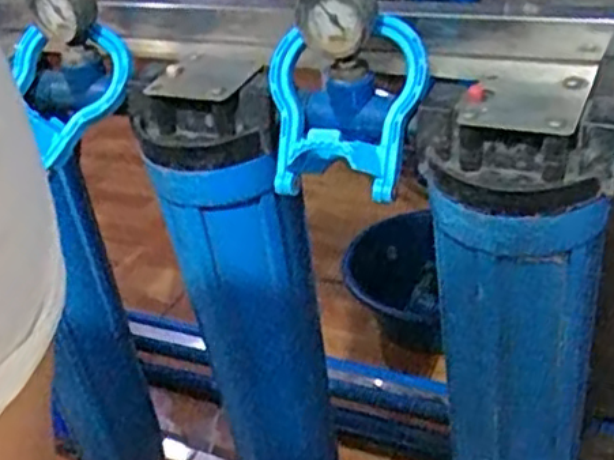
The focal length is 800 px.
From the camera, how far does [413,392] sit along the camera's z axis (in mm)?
1167

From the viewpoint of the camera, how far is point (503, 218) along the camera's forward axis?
505 millimetres

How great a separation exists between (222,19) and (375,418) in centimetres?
69.6

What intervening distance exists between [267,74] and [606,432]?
0.784m

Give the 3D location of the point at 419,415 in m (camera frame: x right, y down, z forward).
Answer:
(0.161, 0.265, 1.142)

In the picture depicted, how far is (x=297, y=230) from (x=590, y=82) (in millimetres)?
271

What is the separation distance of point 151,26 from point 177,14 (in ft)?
0.092

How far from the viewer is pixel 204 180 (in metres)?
0.612

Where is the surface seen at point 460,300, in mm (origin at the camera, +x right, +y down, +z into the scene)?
(115, 52, 595)

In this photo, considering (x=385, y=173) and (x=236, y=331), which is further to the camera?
(x=236, y=331)

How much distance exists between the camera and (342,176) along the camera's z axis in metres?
1.794

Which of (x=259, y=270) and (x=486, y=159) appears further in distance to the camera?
(x=259, y=270)

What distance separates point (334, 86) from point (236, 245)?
16.3cm

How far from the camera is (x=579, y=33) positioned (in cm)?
57.2

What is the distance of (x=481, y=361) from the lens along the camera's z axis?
0.625m

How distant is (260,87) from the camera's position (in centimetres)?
59.8

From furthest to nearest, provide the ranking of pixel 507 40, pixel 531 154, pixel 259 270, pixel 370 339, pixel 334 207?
pixel 334 207 → pixel 370 339 → pixel 259 270 → pixel 507 40 → pixel 531 154

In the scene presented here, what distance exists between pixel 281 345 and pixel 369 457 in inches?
26.70

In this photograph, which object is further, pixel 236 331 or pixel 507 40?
pixel 236 331

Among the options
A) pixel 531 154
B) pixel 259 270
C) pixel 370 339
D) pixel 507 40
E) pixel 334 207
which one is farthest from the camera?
pixel 334 207

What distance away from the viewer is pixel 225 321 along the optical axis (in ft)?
2.365

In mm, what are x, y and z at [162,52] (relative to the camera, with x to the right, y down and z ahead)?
(-126, -155, 694)

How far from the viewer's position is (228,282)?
685 millimetres
